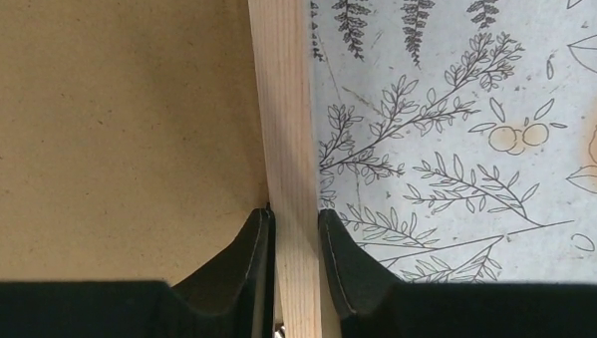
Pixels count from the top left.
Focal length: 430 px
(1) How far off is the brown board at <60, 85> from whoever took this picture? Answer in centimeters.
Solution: 14.1
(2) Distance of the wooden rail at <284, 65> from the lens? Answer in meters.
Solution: 0.133
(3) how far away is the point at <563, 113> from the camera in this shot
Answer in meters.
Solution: 0.136
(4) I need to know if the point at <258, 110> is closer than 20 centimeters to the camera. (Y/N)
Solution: Y
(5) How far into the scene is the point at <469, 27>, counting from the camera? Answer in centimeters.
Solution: 12.8
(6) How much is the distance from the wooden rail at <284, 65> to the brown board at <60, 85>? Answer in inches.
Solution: 3.0
